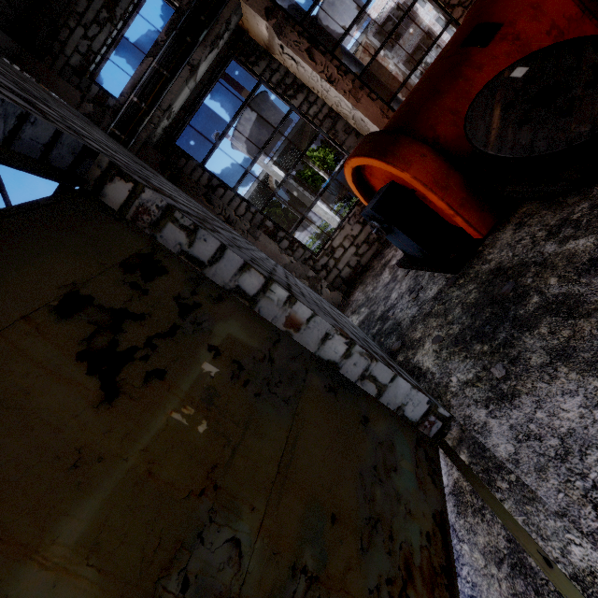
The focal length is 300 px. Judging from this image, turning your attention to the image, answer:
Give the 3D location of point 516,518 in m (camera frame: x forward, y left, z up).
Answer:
(2.02, -1.47, -1.48)

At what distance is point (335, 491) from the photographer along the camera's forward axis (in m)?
1.96

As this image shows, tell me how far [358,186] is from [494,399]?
4.64 m

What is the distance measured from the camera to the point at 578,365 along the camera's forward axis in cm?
232

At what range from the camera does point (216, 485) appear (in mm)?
1583

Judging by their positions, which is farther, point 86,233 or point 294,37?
point 294,37

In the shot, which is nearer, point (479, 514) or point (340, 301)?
point (479, 514)

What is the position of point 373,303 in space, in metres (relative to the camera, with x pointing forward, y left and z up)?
(6.73, -1.67, -0.09)

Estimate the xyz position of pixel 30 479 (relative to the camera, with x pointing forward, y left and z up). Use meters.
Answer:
(1.21, 1.09, -0.73)

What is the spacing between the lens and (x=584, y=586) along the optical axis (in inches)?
62.4

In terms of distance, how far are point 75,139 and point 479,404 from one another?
393 centimetres

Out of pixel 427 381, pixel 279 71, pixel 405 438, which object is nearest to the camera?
pixel 405 438

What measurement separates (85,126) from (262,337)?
13.1ft

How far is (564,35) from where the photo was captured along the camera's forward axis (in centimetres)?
418

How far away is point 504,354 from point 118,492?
3.30 meters

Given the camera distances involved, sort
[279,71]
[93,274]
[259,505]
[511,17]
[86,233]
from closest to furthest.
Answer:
[259,505] → [93,274] → [86,233] → [511,17] → [279,71]

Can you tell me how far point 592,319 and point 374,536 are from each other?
7.99 ft

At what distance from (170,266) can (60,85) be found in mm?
8506

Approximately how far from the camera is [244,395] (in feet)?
6.61

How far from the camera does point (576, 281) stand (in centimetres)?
283

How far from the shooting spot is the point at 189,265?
97.8 inches

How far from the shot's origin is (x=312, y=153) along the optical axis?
5244cm

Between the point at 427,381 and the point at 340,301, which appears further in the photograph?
the point at 340,301
